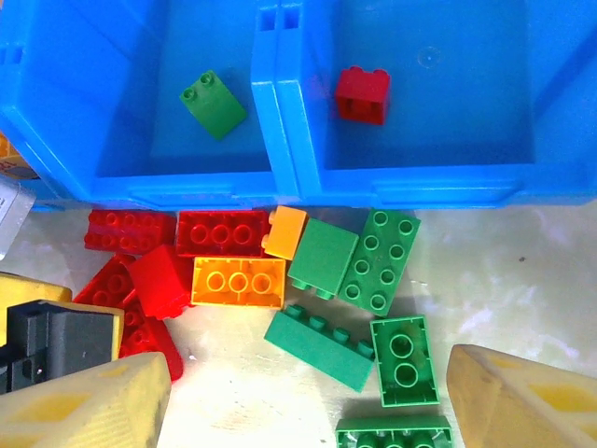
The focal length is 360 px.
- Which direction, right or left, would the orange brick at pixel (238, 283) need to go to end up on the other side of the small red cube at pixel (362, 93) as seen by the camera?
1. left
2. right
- 2
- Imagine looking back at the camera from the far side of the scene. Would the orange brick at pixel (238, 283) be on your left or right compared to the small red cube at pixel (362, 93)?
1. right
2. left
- 1
